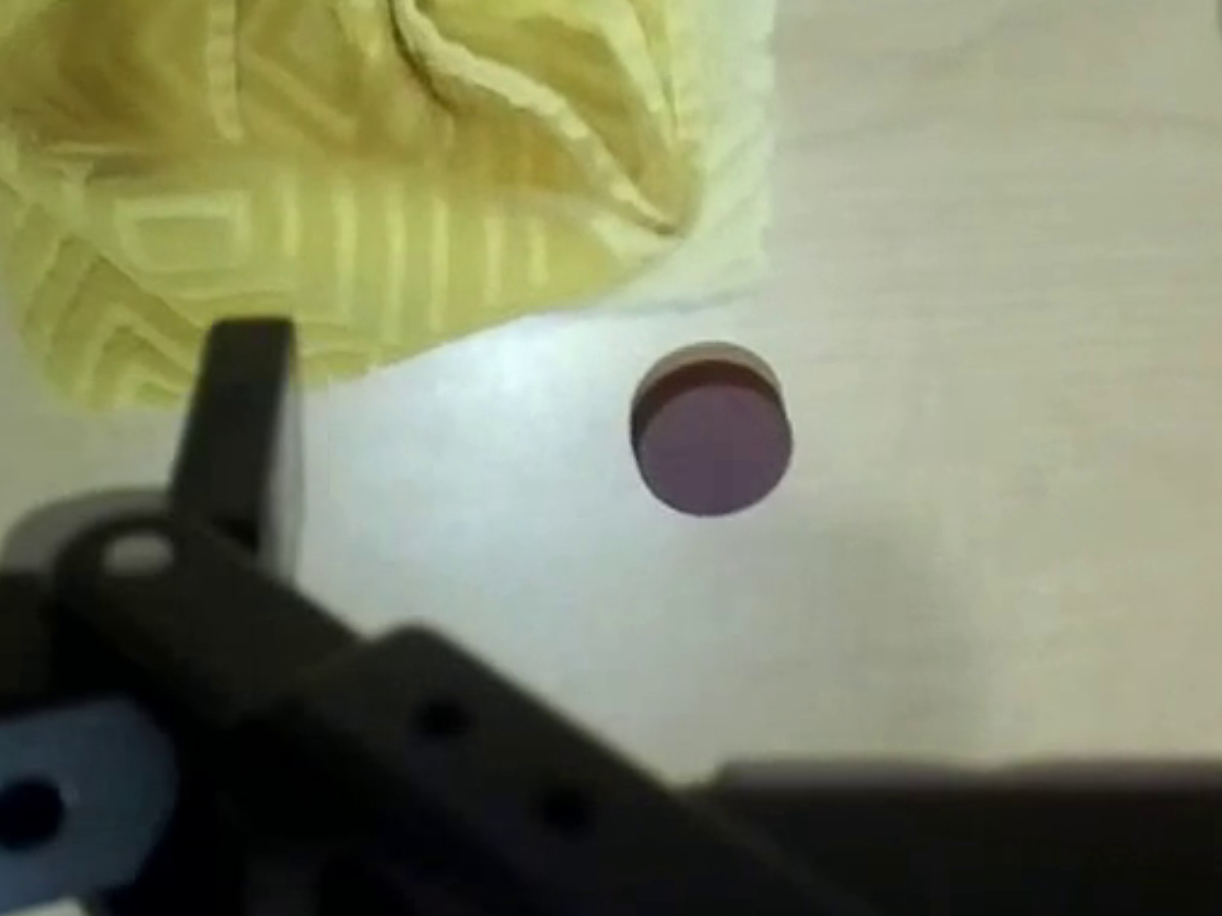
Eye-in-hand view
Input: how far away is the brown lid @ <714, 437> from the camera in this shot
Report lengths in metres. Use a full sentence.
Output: From the lens, the brown lid @ <714, 437> is about 0.445 metres away.
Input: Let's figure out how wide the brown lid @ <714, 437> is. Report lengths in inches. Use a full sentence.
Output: In reality, the brown lid @ <714, 437> is 1.6 inches wide.
